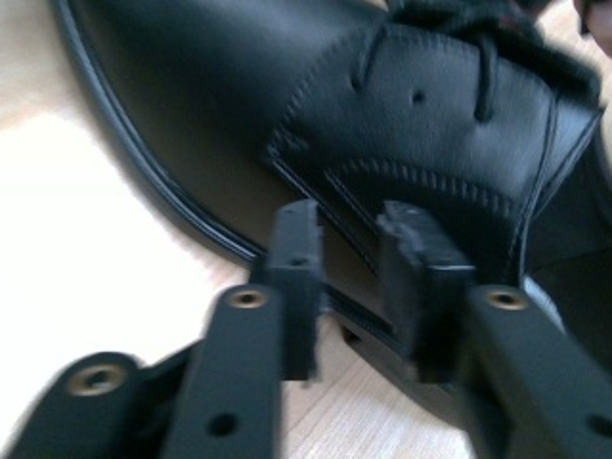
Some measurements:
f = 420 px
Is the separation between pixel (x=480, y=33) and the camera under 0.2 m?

yes

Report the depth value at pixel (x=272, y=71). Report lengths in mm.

~114 mm

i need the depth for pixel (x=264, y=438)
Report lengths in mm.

~46 mm

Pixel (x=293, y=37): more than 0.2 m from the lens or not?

no

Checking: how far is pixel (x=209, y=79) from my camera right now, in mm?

~121 mm

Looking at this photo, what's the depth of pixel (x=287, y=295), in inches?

~2.9 in

